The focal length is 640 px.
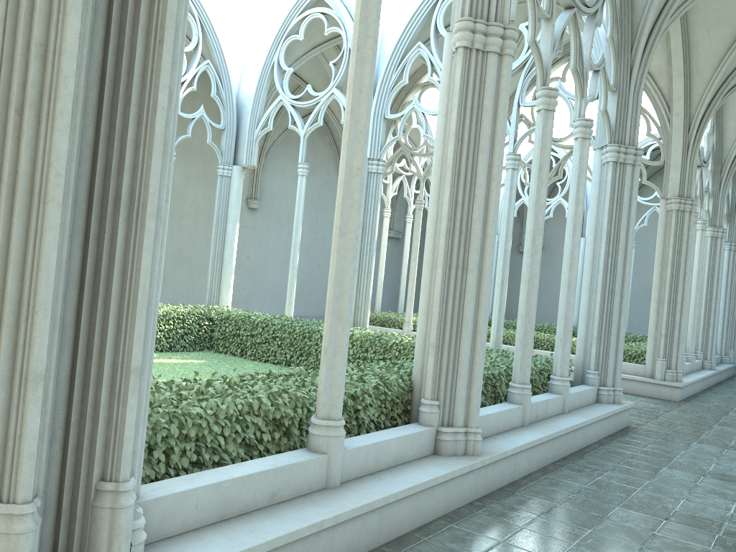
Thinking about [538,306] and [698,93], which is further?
[538,306]

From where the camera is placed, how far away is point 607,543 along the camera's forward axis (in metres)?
4.70

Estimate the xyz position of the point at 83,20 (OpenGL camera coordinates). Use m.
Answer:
(-1.10, 0.98, -2.45)

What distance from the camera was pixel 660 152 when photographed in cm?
2373

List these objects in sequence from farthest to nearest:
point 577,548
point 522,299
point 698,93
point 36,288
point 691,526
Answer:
point 698,93
point 522,299
point 691,526
point 577,548
point 36,288

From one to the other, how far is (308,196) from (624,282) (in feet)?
49.3

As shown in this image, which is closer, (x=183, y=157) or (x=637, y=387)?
(x=637, y=387)

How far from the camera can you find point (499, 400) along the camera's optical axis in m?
7.39

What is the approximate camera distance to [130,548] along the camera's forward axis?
2803mm

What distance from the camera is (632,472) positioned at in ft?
22.3

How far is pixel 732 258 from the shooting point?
19424mm

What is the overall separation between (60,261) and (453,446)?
3787 millimetres

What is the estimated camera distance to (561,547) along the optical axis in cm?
453

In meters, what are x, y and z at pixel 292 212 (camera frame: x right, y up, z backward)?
(-2.63, 2.21, -22.11)

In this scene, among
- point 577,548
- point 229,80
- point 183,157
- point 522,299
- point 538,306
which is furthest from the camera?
point 538,306

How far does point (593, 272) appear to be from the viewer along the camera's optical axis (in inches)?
369

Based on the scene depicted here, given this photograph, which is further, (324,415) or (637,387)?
(637,387)

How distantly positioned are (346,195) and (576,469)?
13.9 feet

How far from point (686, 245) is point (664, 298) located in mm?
1169

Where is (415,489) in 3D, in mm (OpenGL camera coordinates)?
(331, -1505, -4485)

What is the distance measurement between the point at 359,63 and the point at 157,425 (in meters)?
2.63

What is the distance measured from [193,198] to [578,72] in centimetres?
1329

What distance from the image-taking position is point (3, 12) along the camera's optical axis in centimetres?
236
